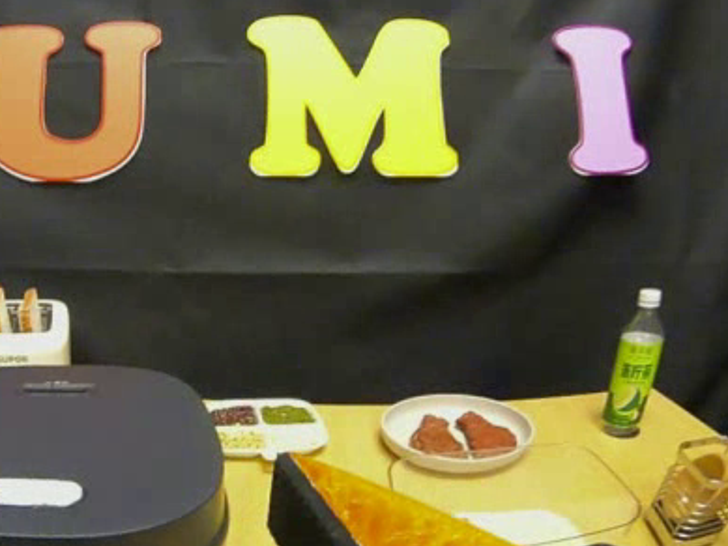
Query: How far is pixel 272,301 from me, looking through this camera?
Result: It's roughly 90.2 centimeters from the lens.
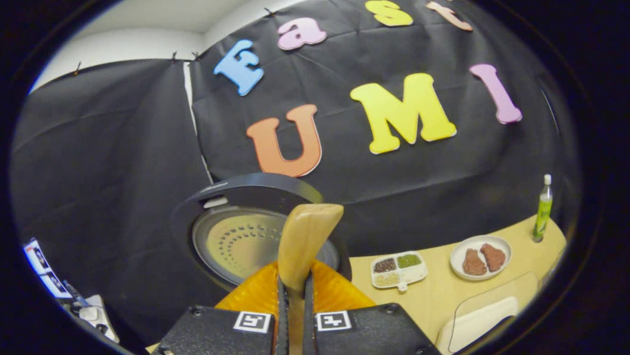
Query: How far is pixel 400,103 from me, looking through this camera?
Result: It's roughly 63.4 centimeters from the lens.
